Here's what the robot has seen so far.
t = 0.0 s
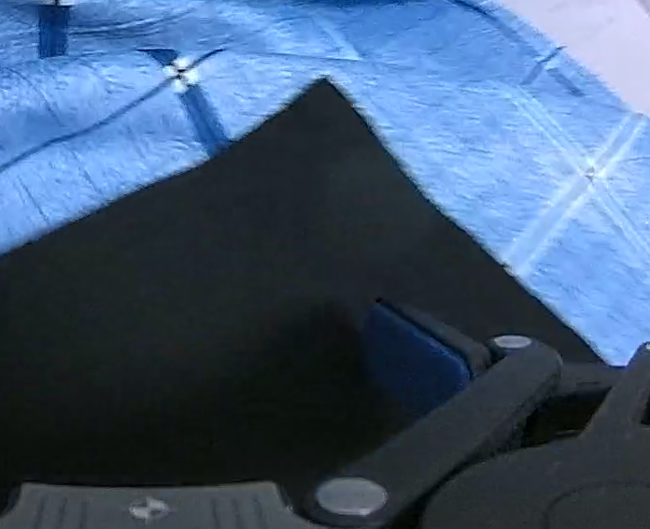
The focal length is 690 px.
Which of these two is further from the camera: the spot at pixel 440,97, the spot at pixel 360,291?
spot at pixel 440,97
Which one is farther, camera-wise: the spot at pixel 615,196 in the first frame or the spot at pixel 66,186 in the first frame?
spot at pixel 615,196 in the first frame
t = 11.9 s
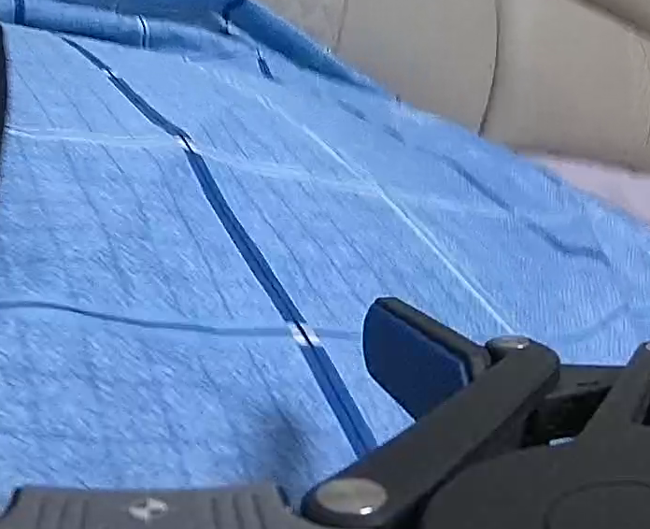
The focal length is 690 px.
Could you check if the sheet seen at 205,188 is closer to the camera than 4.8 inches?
Nope.
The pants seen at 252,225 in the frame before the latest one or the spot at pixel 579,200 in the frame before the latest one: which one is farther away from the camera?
spot at pixel 579,200 in the frame before the latest one
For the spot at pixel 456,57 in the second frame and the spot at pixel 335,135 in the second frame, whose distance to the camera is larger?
spot at pixel 456,57 in the second frame
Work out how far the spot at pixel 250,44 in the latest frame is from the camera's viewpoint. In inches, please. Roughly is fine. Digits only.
25
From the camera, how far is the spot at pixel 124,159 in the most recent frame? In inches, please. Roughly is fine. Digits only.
10
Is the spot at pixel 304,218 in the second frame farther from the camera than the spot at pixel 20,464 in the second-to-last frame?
Yep.
